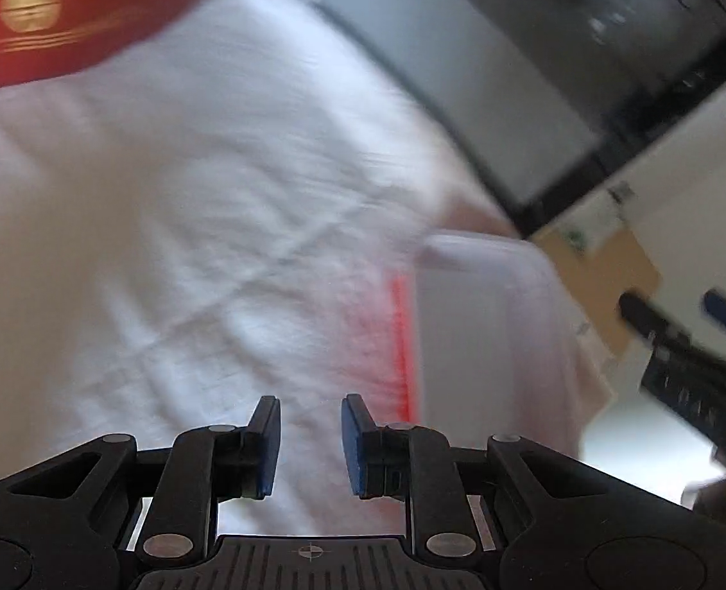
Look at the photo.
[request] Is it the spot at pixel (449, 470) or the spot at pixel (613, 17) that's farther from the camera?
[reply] The spot at pixel (613, 17).
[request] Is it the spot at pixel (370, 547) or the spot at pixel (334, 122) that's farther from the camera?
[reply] The spot at pixel (334, 122).
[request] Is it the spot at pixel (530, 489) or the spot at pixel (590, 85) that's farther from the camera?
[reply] The spot at pixel (590, 85).
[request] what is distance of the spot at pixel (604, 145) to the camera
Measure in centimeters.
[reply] About 23.4 centimeters.
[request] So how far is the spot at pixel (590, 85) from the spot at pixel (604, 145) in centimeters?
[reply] About 3.4 centimeters.
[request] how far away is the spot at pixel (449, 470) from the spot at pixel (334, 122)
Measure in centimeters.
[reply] About 29.3 centimeters.
